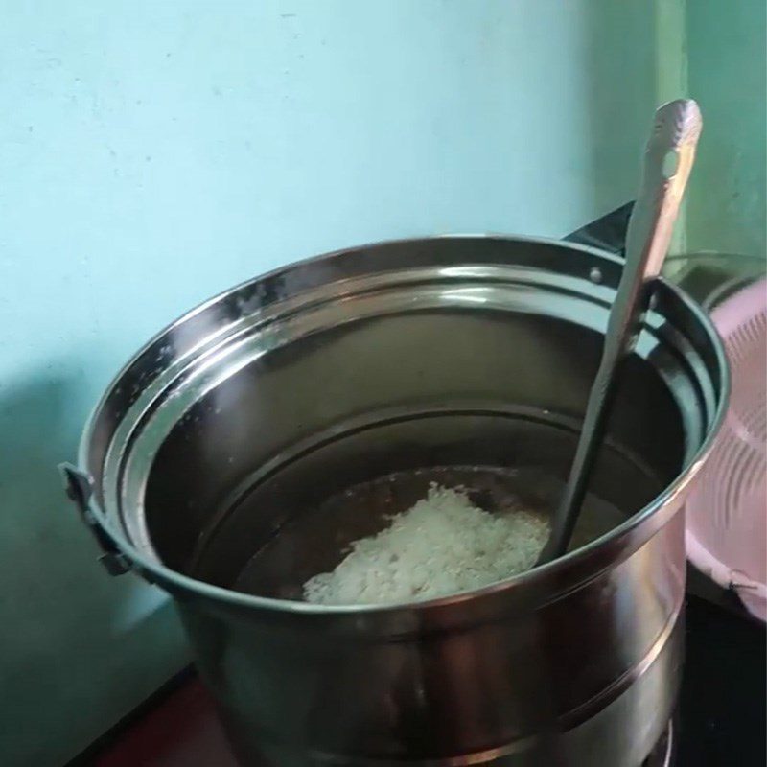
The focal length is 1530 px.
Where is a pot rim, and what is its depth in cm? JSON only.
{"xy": [437, 602], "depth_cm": 64.9}
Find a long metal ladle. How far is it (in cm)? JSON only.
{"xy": [630, 290], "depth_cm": 76.5}
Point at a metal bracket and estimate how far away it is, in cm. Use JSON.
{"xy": [81, 503], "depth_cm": 73.0}
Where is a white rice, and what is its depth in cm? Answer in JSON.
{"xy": [432, 554], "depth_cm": 92.5}
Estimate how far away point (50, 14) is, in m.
0.79
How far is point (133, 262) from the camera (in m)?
0.88
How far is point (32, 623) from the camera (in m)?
0.90
